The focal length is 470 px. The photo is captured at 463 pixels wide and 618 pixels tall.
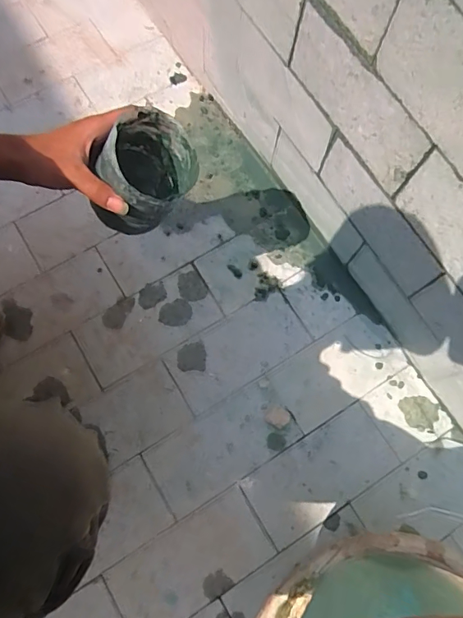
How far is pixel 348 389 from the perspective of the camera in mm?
674

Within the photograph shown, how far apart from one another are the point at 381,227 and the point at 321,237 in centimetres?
17.2

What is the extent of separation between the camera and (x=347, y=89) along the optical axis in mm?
496

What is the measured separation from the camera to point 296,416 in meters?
0.657

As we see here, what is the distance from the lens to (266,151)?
75.9 cm

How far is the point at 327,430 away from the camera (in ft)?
2.145

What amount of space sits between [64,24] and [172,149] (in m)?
0.593

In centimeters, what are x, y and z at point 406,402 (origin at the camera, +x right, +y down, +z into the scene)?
(24.8, 13.2, 67.1)

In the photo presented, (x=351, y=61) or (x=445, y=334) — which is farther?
(x=445, y=334)

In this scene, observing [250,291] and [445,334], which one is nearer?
[445,334]

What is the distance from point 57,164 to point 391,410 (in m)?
0.526

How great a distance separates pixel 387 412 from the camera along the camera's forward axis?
665 mm

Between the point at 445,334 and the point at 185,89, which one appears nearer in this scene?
the point at 445,334

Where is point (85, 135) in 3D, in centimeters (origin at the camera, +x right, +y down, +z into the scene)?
(-13.5, -16.1, 44.1)

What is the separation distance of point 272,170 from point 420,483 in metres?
0.512

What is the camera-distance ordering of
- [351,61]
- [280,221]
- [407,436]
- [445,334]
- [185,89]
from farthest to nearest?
[185,89] > [280,221] > [407,436] > [445,334] > [351,61]

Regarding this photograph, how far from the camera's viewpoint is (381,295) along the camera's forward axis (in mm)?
675

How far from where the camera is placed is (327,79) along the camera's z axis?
516 millimetres

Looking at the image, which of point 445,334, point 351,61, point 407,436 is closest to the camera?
point 351,61

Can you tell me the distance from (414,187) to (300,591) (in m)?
0.396

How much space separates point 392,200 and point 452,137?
12.0 centimetres

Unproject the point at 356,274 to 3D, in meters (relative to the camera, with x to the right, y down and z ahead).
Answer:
(0.186, -0.051, 0.706)

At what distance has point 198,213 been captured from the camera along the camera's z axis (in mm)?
758
